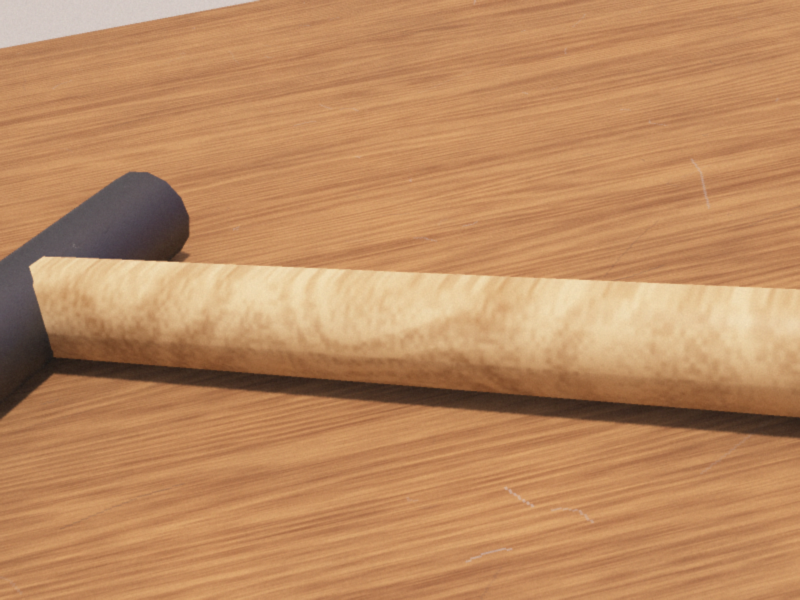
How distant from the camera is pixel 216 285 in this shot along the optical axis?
0.952ft

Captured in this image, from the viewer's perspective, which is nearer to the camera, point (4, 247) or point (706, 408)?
point (706, 408)

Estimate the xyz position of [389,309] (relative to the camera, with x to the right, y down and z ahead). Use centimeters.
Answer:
(-0.2, 0.2, 27.2)

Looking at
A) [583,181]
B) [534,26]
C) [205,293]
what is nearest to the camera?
[205,293]

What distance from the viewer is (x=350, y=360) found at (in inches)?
10.90

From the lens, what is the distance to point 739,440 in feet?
0.821

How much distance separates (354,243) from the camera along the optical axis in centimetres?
36.1

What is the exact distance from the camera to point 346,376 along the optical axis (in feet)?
0.927

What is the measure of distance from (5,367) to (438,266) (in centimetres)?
11.2

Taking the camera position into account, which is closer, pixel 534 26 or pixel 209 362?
pixel 209 362

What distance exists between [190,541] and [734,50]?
307mm

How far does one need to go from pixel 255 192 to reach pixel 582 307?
176 mm

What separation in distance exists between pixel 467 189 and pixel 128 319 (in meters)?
0.127

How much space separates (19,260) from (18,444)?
0.164 feet

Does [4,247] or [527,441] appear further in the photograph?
[4,247]

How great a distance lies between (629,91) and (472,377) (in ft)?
0.681

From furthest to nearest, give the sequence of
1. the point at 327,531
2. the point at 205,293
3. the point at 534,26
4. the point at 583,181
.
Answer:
the point at 534,26
the point at 583,181
the point at 205,293
the point at 327,531

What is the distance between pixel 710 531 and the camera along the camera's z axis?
0.744 ft

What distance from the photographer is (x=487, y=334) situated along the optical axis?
0.860 ft

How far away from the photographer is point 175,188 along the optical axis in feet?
1.384

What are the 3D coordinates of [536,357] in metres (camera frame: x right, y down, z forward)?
(0.027, 0.012, 0.259)

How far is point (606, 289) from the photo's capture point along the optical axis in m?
0.259

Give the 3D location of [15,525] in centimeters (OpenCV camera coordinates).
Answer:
(-7.7, 4.5, 25.9)
